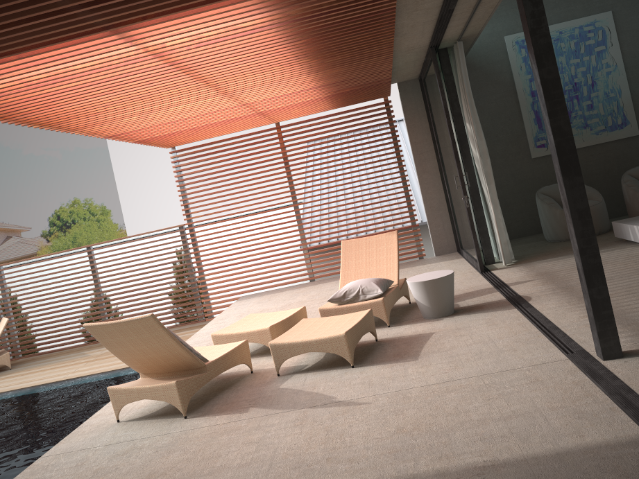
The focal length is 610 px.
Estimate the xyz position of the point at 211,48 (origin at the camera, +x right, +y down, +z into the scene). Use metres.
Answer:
(-0.89, -1.57, 4.93)

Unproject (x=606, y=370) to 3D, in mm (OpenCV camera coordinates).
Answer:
(1693, 771, 3686)

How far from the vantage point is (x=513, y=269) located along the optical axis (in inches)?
295

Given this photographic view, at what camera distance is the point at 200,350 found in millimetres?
5611

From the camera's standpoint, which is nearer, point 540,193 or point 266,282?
point 540,193

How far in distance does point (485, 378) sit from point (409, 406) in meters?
0.57

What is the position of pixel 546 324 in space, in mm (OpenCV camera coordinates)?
(1790, 664, 4895)

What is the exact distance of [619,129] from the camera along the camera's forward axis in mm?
9724

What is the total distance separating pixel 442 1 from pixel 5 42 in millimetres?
3841

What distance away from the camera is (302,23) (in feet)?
15.8

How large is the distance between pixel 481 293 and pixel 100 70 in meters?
4.39

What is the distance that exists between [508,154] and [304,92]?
3.91 metres

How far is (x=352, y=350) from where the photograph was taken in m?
5.00

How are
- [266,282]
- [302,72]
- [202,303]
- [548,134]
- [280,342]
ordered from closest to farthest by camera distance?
[548,134]
[280,342]
[302,72]
[266,282]
[202,303]

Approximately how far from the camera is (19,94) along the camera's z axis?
513 centimetres

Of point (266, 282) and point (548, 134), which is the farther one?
point (266, 282)

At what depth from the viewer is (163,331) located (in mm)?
4600

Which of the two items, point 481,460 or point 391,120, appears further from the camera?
point 391,120

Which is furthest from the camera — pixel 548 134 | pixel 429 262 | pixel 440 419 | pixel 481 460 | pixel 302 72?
pixel 429 262

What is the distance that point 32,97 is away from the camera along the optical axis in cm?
535

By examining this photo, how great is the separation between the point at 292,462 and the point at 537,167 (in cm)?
783

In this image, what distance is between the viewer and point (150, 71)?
17.5 feet

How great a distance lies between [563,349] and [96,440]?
3.41m
